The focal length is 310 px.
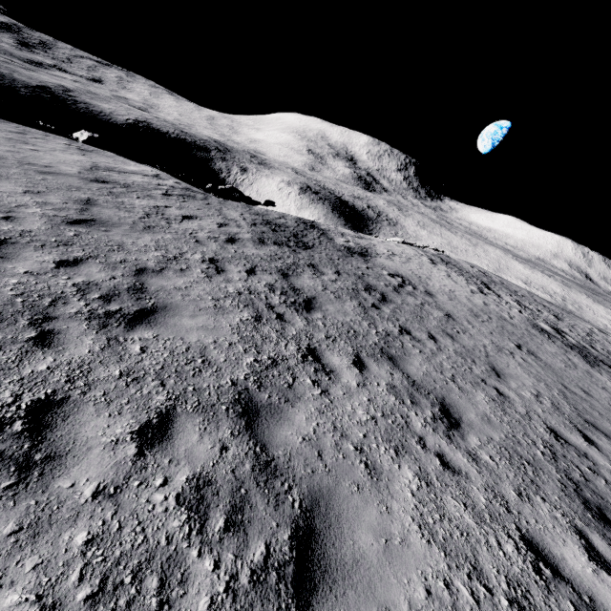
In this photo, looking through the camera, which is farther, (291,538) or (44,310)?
(44,310)

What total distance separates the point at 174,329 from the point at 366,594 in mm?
4182

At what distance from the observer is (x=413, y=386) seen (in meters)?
6.41

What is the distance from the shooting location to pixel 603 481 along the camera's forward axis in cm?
580

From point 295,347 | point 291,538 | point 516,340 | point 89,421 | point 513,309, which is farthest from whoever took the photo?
point 513,309

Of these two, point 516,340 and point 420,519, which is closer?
point 420,519

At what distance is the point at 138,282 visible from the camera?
19.6 feet

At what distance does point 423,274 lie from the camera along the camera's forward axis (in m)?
17.9

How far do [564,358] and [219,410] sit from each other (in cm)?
1518

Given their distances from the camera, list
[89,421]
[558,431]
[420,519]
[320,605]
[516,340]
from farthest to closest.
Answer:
1. [516,340]
2. [558,431]
3. [420,519]
4. [89,421]
5. [320,605]

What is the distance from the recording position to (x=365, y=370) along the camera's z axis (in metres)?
6.20

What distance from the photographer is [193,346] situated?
486cm

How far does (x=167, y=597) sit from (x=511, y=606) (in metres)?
3.30

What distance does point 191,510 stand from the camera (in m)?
2.74

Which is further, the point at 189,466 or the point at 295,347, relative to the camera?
the point at 295,347

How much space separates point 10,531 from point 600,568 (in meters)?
6.29

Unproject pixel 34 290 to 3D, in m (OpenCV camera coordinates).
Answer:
(-4.06, -0.22, 4.58)

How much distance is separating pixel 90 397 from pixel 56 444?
0.62 m

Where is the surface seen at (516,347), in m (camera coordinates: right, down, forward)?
(8.14, 1.64, 11.76)

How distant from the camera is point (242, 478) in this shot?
3.20 m

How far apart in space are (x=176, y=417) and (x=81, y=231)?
18.7 ft

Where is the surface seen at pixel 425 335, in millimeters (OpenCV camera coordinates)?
(3649, 916, 9305)

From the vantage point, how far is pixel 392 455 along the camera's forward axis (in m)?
4.40
